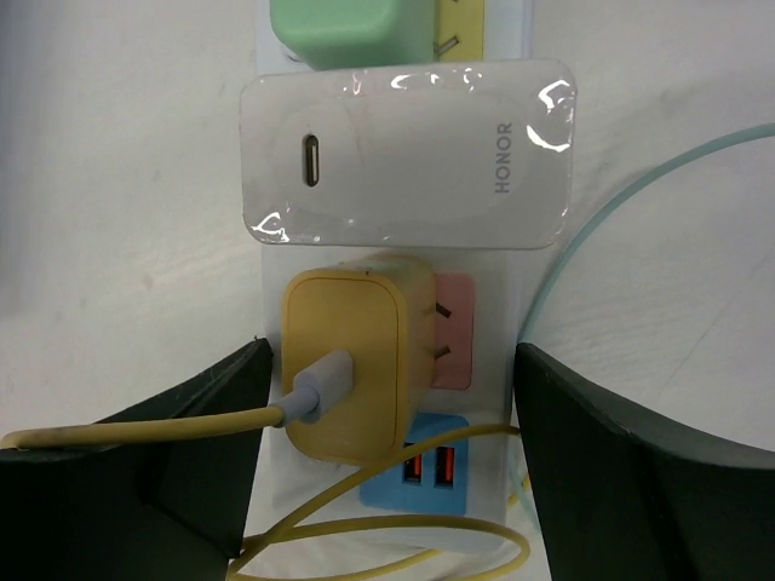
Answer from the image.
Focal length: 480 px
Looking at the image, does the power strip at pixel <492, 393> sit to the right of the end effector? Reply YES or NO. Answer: YES
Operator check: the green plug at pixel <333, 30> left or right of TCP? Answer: left
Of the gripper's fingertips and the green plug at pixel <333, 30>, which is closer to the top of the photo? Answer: the green plug at pixel <333, 30>
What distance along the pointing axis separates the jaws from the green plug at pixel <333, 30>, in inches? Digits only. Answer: 1.2
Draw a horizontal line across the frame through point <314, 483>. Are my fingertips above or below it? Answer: above
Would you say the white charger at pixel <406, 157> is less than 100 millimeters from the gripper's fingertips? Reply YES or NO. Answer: YES
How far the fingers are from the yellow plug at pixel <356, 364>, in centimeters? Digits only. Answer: 4.1
